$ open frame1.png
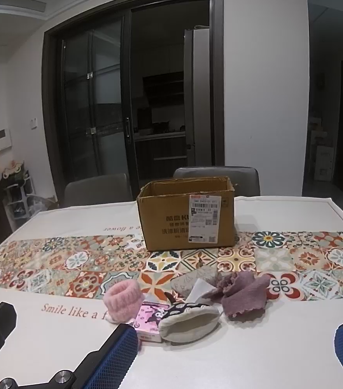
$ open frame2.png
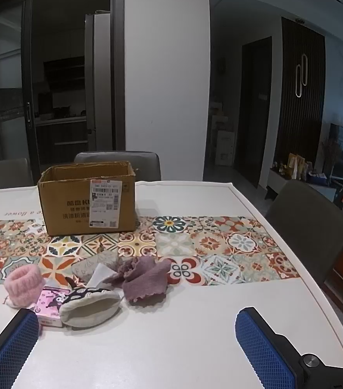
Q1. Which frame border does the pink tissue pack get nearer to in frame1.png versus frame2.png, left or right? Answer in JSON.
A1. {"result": "right"}

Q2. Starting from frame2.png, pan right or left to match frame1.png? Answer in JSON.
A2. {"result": "left"}

